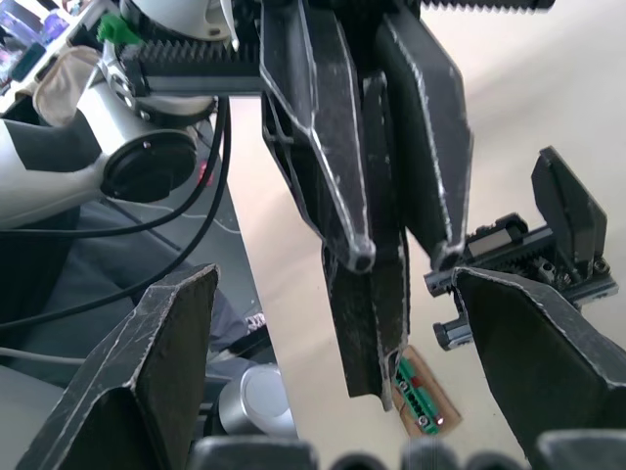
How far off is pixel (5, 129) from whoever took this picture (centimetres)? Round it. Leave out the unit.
24
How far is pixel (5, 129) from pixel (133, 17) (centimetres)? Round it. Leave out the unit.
14
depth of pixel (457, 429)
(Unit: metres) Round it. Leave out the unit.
0.21
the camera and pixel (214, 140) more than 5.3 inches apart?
yes
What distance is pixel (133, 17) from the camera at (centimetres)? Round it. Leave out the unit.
18
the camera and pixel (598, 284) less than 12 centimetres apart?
no
